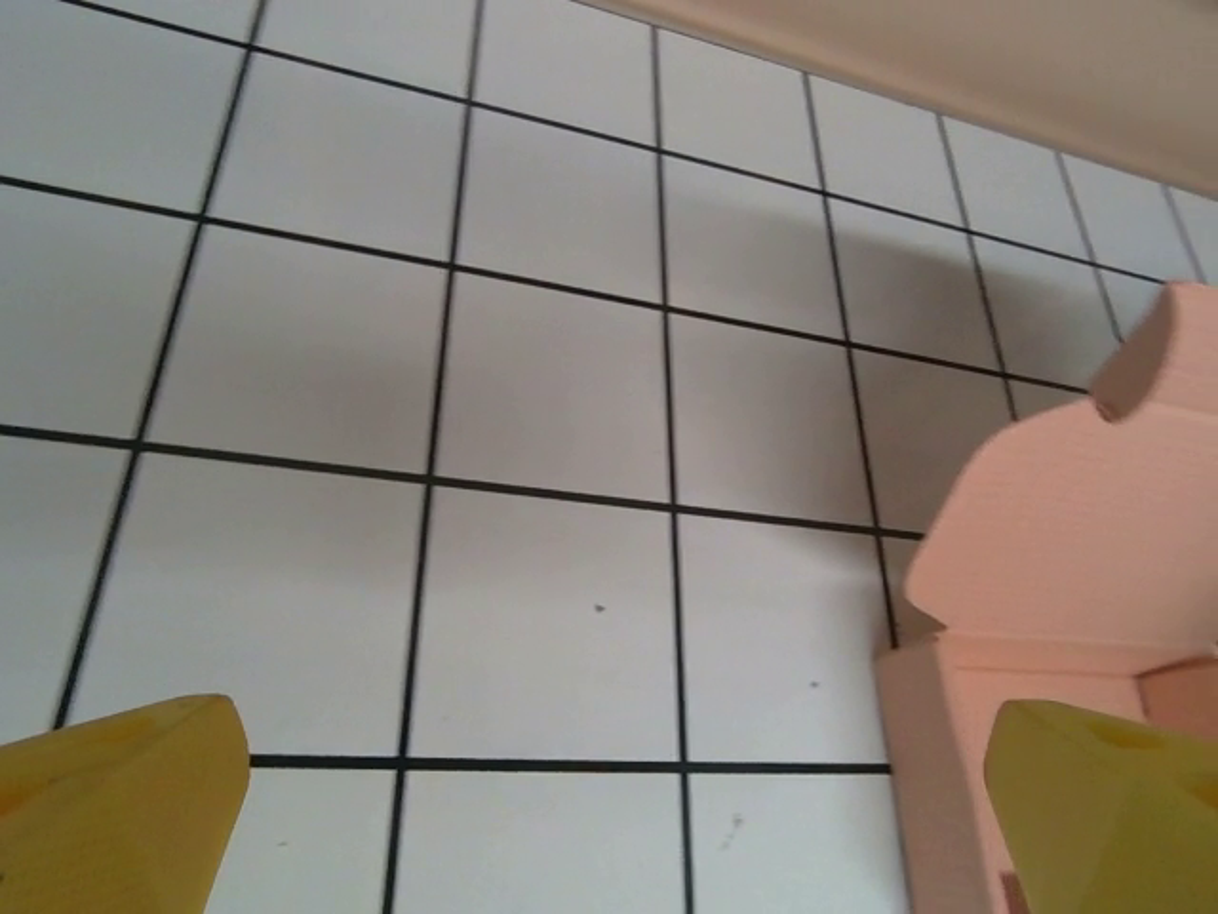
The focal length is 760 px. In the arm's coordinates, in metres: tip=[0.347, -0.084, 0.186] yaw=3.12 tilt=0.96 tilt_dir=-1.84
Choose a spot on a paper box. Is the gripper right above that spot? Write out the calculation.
Paper box: pixel (1062, 572)
Where the gripper would land: (435, 793)
Offset right in the picture ≈ 0.213 m
Offset up in the picture ≈ 0.076 m
Picture right, in the arm's axes = (cos(yaw), sin(yaw)) = (cos(3.12), sin(3.12)) = (-1.000, 0.022)
Picture up, in the arm's axes = (-sin(yaw), cos(yaw)) = (-0.022, -1.000)
Move = offset right × picture right + offset up × picture up = 0.213 × (-1.000, 0.022) + 0.076 × (-0.022, -1.000) = (-0.215, -0.071) m
Target = tip + move = (0.347, -0.084) + (-0.215, -0.071) = (0.132, -0.155) m
Distance to move = √((-0.215)² + (-0.071)²) = 0.226 m
Lined up (within 0.02 m)? 0.226 ≥ 0.02, so no
